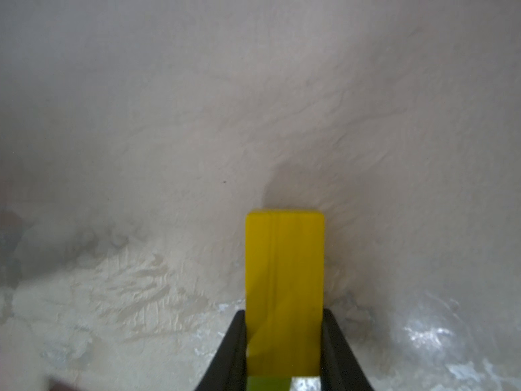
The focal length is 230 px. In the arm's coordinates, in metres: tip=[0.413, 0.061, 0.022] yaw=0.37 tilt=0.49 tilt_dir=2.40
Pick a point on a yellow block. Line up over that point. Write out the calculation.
Yellow block: pixel (285, 264)
Where the gripper would land: (287, 327)
Offset right in the picture ≈ 0.001 m
Offset up in the picture ≈ 0.027 m
Picture right, in the arm's axes = (cos(yaw), sin(yaw)) = (cos(0.37), sin(0.37)) = (0.932, 0.362)
Picture up, in the arm's axes = (-sin(yaw), cos(yaw)) = (-0.362, 0.932)
Move = offset right × picture right + offset up × picture up = 0.001 × (0.932, 0.362) + 0.027 × (-0.362, 0.932) = (-0.009, 0.026) m
New position = tip + move = (0.413, 0.061) + (-0.009, 0.026) = (0.404, 0.087) m
Distance to move = √((-0.009)² + 0.026²) = 0.028 m
Lined up already (within 0.02 m)? 0.028 ≥ 0.02, so no
